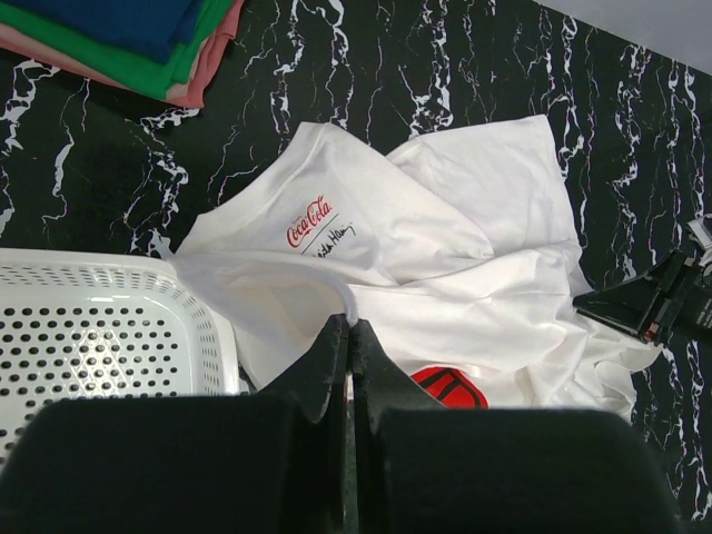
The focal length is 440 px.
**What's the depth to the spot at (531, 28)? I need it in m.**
0.586 m

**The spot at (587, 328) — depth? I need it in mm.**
534 mm

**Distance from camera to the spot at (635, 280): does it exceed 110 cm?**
No

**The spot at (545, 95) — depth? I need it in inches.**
23.0 in

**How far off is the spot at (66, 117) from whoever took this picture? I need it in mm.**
380 mm

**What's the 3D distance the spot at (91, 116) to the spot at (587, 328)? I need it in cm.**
58.5 cm

